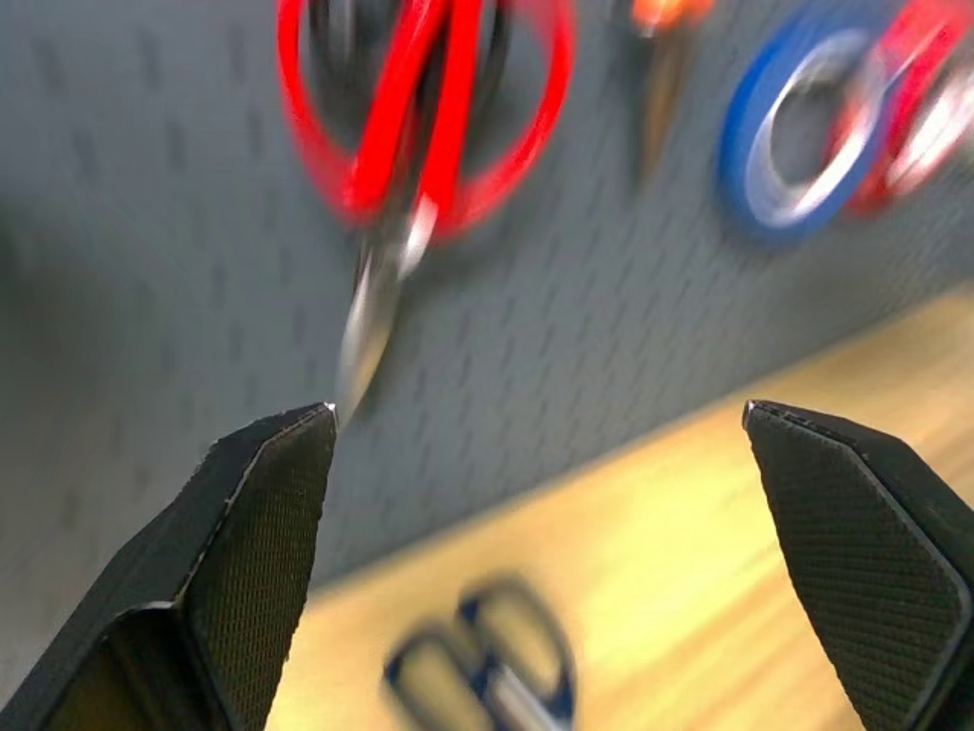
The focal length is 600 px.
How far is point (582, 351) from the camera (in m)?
0.342
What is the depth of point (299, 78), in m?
0.184
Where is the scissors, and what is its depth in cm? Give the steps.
Position in the image: (515, 689)
Edges: (393, 654), (569, 654)
Size in pixels = 569 - 393 = 176 px
Actual size ≈ 8.2 cm
Depth = focal length * actual size / size in pixels = 600 * 8.2 / 176 = 28.0 cm
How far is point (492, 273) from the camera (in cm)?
27.7
